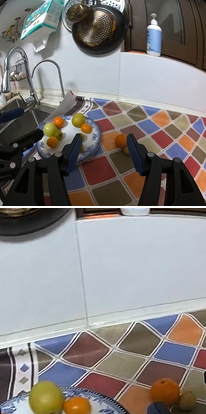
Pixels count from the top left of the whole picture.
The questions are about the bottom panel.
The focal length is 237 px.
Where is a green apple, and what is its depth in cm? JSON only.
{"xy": [47, 399], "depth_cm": 29.8}
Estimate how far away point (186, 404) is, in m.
0.28
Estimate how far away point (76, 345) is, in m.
0.45
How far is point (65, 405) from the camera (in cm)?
30.4
